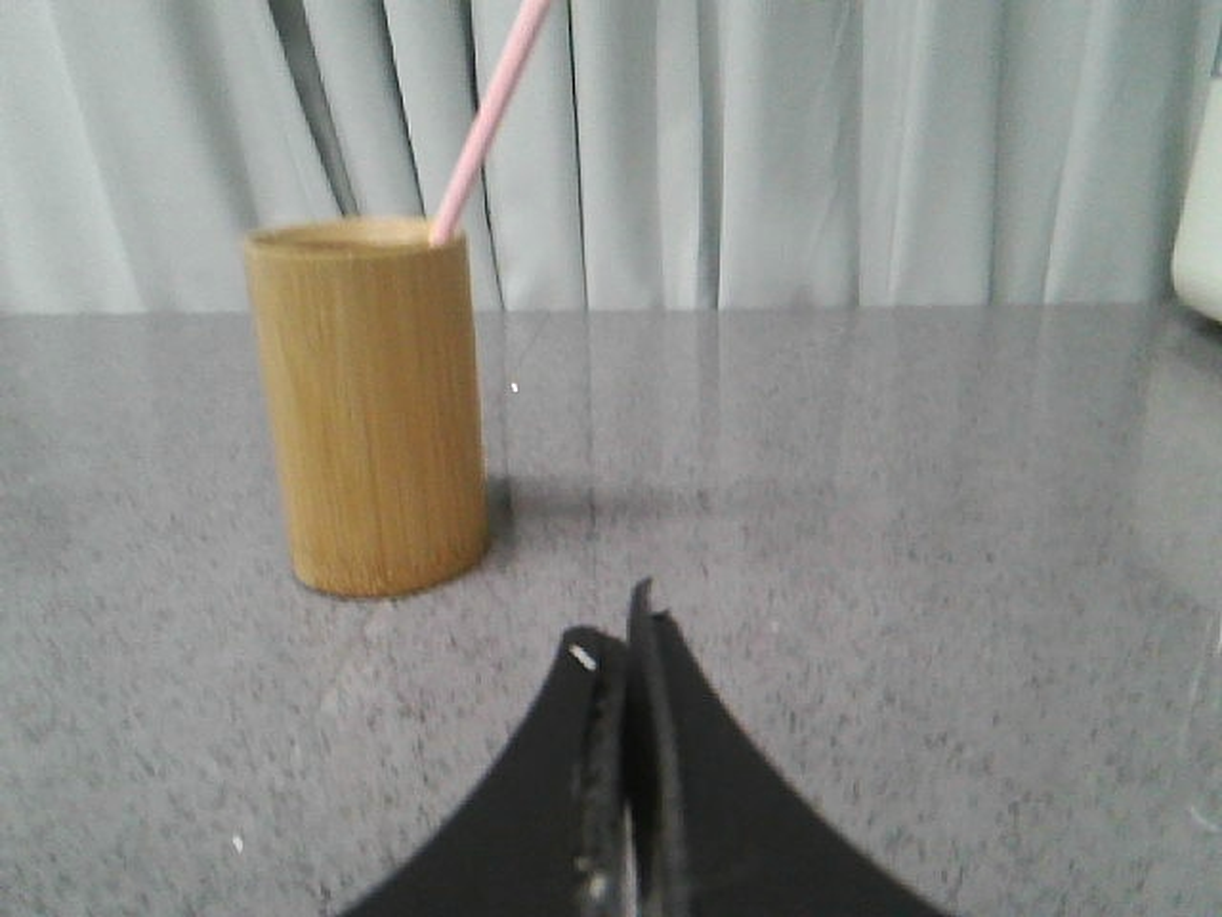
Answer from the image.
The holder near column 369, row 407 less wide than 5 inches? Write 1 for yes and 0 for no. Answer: 1
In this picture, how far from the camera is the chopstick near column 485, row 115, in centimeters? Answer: The chopstick near column 485, row 115 sits about 32.2 centimeters away.
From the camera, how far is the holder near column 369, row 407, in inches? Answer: 13.1 inches.
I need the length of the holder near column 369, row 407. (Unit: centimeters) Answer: I'd put the holder near column 369, row 407 at 15.2 centimeters.
